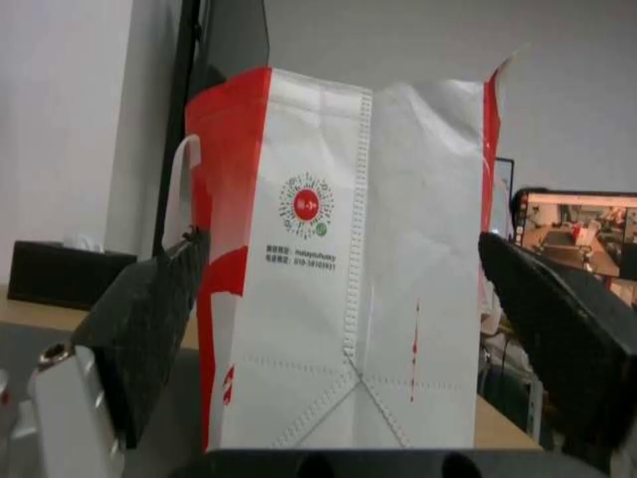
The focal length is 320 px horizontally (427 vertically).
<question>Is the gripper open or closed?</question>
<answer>It is open.</answer>
<question>Tell me how much more distant point [528, 219] is than point [224, 111]. Tell me briefly.</question>
<answer>About 1.00 meters.</answer>
<question>i need the depth for the round logo at pixel [306, 204]
Tell me briefly.</question>
<answer>Looks like 0.28 meters.</answer>
<question>what depth is the bag at pixel [346, 265] at
Tell me briefly.</question>
<answer>Estimated at 0.27 meters.</answer>
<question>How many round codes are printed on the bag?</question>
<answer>There is one round code on the bag.</answer>
<question>Find the distance between point [554, 21] and the camera. Tell me briefly.</question>
<answer>Around 3.08 meters.</answer>
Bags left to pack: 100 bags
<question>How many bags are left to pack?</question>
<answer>There are 100 bags left to pack.</answer>
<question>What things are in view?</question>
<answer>A paper-like bag, a black box, a screen, a table and gripper fingers.</answer>
